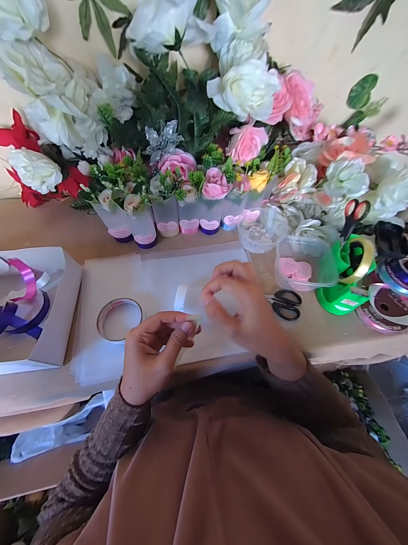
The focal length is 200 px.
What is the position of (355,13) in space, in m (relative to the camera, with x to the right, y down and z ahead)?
(0.273, -0.465, 0.357)

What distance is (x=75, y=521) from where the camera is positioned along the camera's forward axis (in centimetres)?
21.9

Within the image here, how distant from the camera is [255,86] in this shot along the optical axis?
29.3 centimetres

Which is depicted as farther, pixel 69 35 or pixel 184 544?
pixel 69 35

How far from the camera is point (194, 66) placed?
1.270ft

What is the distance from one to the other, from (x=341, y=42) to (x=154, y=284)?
0.604 metres

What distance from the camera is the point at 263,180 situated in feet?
1.411

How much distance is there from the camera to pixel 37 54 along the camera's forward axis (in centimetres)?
30.6

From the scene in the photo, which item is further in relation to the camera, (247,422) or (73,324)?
(73,324)

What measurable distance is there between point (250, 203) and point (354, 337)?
35.7 centimetres

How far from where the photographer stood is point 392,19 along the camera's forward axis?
1.228 ft

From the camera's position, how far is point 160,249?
47.4 cm

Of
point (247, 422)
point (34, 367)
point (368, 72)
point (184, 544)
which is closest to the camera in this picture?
point (184, 544)

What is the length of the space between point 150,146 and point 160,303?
1.060 ft

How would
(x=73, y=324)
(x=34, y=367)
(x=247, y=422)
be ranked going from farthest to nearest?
(x=73, y=324) > (x=34, y=367) > (x=247, y=422)

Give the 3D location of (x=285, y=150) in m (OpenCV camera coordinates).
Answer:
(0.180, -0.270, 0.441)

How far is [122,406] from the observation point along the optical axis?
0.225 metres

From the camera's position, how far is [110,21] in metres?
0.327

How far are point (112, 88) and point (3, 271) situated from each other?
17.33 inches

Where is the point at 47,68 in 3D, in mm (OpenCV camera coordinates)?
(-250, -326, 318)

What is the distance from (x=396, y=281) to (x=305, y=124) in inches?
15.12

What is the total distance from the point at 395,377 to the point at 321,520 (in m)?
0.937
